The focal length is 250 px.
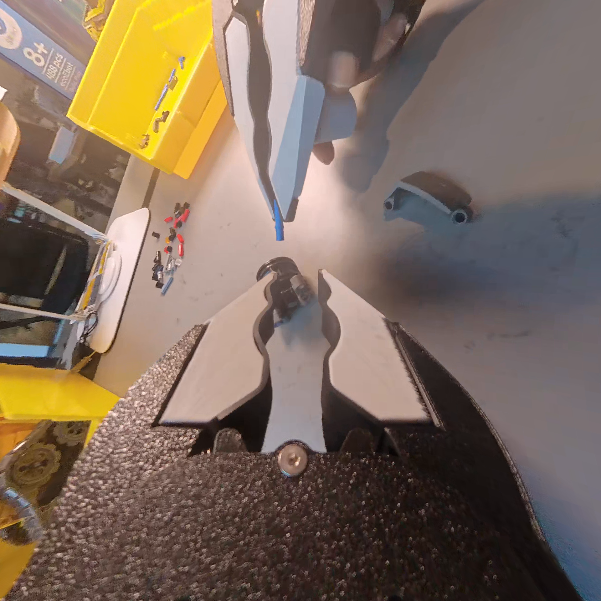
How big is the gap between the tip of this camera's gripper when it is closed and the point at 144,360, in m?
0.24

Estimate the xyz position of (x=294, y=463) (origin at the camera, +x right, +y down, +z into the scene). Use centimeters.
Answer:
(-0.1, 3.5, 5.4)

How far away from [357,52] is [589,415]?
178mm

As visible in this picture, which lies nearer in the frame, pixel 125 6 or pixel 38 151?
pixel 125 6

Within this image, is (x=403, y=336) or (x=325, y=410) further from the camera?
(x=325, y=410)

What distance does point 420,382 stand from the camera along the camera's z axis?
0.07 meters

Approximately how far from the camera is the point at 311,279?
0.597 feet

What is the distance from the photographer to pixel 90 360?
1.258ft

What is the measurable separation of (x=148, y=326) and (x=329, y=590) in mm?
328

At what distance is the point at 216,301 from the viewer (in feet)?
0.79

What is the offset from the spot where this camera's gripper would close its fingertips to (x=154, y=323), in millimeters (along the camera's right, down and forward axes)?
(-174, 42, 147)

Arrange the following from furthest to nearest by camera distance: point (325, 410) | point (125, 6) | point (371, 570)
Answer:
point (125, 6) > point (325, 410) > point (371, 570)

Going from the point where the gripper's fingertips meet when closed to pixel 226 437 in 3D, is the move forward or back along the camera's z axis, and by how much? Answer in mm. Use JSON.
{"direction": "back", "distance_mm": 94}

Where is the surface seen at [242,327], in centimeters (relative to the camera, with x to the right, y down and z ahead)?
(-2.2, 1.0, 9.4)

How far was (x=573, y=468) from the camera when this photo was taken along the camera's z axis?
93 millimetres

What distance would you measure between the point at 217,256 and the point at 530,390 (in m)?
0.25

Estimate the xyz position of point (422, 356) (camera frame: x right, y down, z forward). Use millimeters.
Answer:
(40, 18, 82)

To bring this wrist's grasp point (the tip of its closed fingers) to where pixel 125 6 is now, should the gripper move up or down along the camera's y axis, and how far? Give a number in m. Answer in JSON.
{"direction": "up", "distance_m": 0.448}

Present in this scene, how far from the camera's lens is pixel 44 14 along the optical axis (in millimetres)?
369

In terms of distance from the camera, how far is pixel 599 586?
0.08m

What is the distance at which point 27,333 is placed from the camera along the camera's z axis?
2.85 metres

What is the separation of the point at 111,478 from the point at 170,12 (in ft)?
1.83

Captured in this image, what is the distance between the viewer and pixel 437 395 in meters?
0.07

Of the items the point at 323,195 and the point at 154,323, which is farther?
the point at 154,323

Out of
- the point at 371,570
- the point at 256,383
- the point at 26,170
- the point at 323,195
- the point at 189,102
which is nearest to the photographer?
the point at 371,570

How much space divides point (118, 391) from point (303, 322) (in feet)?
0.92

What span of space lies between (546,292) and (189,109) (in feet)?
1.17
